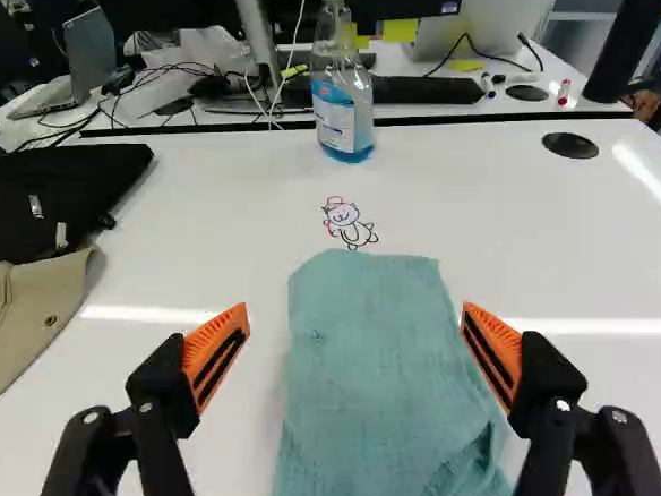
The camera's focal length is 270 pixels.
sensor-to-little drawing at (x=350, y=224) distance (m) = 0.375
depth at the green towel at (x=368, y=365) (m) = 0.218
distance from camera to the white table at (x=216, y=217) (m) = 0.411
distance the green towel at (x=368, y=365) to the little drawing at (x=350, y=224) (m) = 0.202
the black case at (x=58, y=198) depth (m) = 0.401
